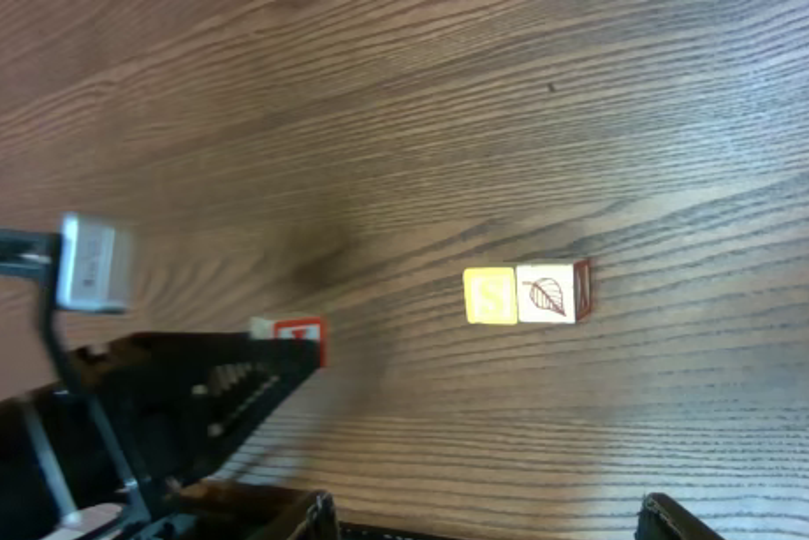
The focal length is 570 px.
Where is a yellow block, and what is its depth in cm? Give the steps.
Position in the image: (491, 282)
Edge pixels: (489, 268), (489, 322)
Apparent size = 322 - 268 = 54 px
Actual size: about 2.9 cm
Distance = focal length * actual size / apparent size = 570 * 2.9 / 54 = 30.6 cm
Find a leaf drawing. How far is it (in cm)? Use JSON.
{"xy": [546, 292], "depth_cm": 28.7}
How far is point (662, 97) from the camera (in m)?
0.274
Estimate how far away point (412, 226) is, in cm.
35.1
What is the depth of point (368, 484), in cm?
40.8
